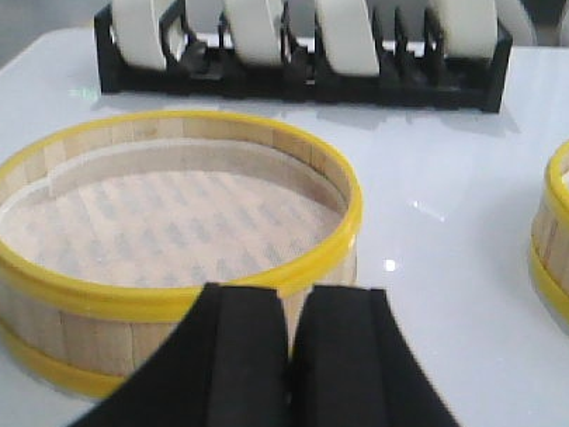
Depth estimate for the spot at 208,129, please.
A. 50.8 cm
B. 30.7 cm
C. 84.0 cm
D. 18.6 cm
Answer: A
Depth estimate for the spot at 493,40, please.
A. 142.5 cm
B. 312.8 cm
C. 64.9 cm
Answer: C
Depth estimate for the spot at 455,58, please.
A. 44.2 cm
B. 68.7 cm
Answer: B
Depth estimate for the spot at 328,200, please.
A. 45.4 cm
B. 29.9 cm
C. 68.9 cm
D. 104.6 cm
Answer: A
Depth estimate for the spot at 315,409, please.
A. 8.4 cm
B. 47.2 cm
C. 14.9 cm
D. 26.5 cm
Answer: A
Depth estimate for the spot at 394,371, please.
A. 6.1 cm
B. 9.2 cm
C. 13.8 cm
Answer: B
